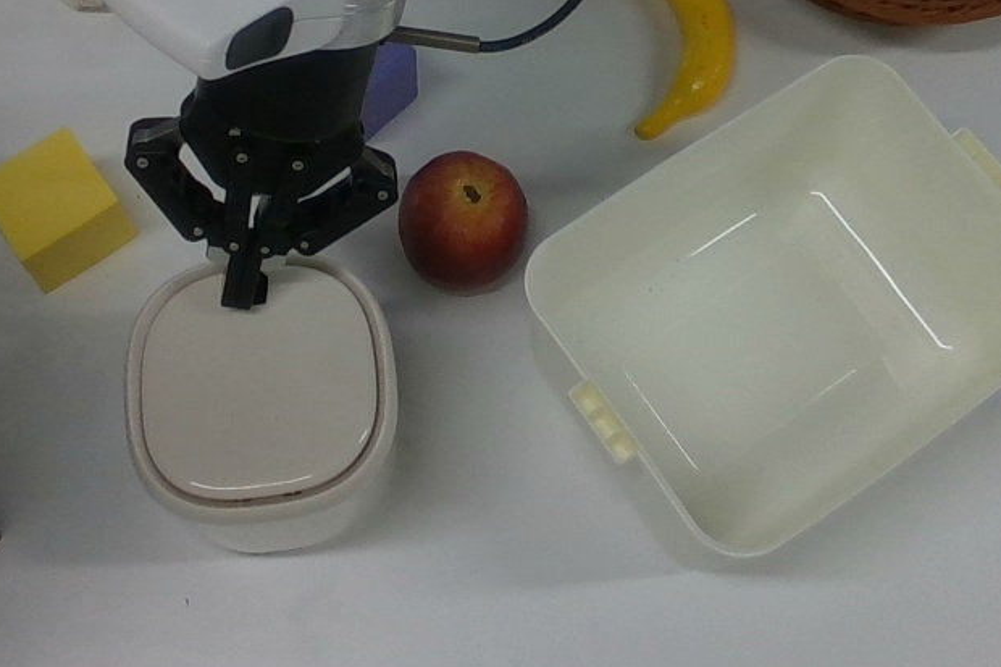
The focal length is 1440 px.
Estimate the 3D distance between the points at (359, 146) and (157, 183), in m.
0.093
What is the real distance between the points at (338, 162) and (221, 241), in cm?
7.2
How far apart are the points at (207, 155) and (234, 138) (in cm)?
1.6
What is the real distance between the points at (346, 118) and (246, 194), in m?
0.068
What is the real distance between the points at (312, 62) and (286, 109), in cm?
2.5
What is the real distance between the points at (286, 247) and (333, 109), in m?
0.108
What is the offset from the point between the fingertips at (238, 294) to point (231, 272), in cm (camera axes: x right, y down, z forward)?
0.1, -1.4, -2.5
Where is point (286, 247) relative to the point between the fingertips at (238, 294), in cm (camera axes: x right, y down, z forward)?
2.8, -2.6, -2.6
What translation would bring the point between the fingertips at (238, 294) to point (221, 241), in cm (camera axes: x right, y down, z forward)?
-0.1, -3.0, -3.9
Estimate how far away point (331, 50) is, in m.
0.605
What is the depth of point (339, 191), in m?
0.688
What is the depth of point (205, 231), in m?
0.676
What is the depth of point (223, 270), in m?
0.700
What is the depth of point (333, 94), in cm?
60.8
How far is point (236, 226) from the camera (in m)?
0.676
